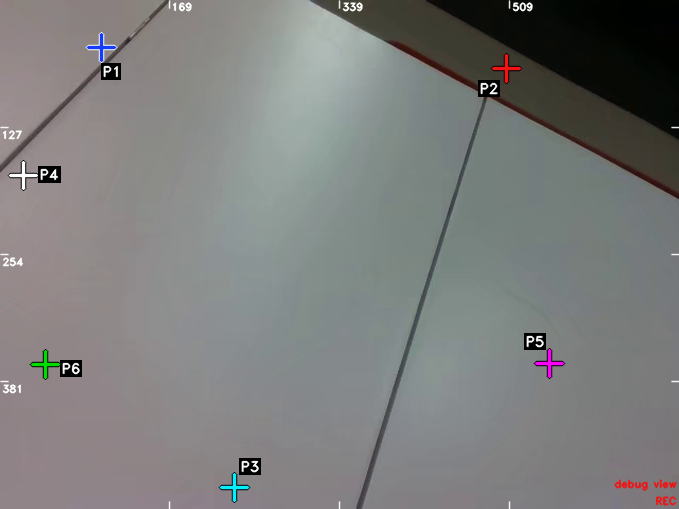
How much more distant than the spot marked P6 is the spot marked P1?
The gap is 16.8 centimetres.
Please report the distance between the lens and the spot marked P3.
47.3 centimetres.
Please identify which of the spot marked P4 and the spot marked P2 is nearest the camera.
The spot marked P4 is closest.
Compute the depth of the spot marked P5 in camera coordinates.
62.5 centimetres, roughly.
